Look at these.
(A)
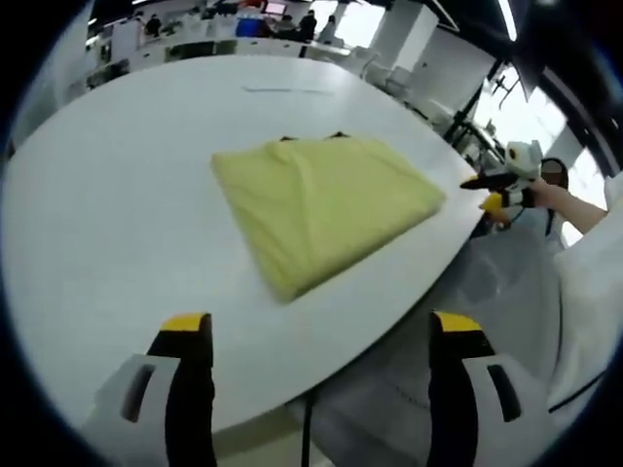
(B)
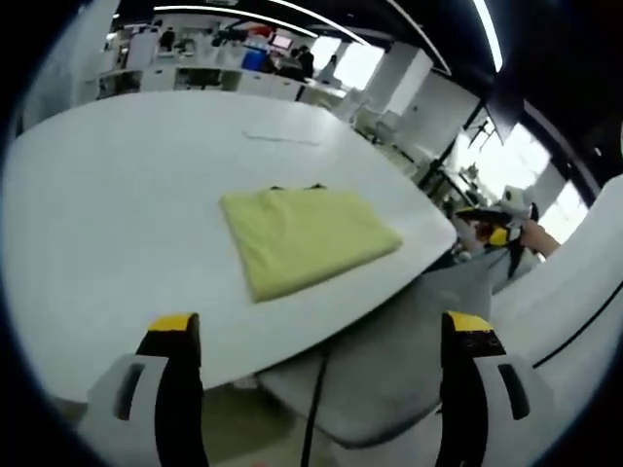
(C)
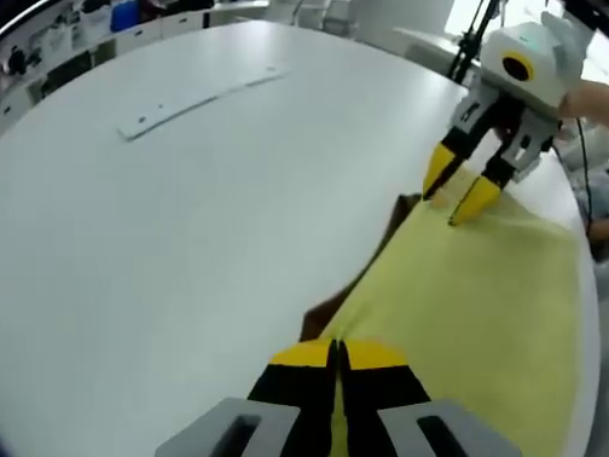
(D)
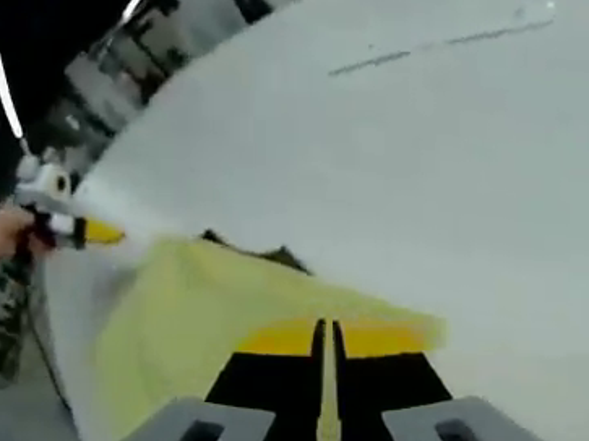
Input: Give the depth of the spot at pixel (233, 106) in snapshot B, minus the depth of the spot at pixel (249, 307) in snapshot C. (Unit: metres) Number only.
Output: 0.590
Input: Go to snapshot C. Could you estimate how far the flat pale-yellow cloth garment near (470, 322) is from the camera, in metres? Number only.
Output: 0.131
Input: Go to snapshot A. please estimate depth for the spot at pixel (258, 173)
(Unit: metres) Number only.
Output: 0.254
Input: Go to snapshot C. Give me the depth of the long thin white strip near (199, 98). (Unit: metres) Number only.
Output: 0.284
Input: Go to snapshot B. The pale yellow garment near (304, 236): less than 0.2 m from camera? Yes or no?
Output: No
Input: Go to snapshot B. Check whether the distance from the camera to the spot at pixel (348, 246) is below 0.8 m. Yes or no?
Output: Yes
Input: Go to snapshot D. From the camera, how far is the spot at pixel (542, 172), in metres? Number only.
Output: 0.162
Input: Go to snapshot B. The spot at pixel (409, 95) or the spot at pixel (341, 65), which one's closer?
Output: spot at pixel (409, 95)
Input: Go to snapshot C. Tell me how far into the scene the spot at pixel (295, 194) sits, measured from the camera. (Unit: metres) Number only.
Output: 0.194
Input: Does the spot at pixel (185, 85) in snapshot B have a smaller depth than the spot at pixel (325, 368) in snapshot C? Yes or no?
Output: No
